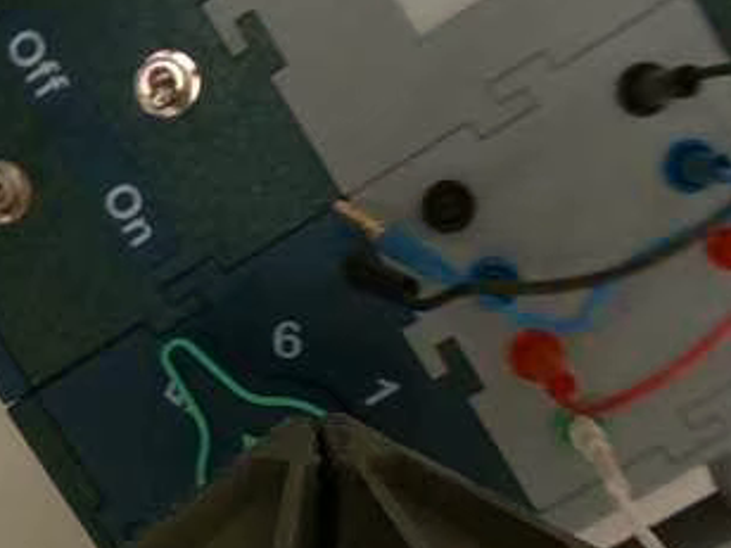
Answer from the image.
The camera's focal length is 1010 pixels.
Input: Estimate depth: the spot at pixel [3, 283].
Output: 26.6 centimeters.
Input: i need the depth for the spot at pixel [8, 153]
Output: 26.1 centimeters.
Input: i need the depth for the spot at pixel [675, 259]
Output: 26.7 centimeters.
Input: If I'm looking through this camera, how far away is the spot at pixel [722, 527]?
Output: 28.1 centimeters.
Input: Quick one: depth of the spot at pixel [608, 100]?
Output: 26.1 centimeters.
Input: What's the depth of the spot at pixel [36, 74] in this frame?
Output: 25.9 centimeters.
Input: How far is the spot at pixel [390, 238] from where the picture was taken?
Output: 25.6 centimeters.
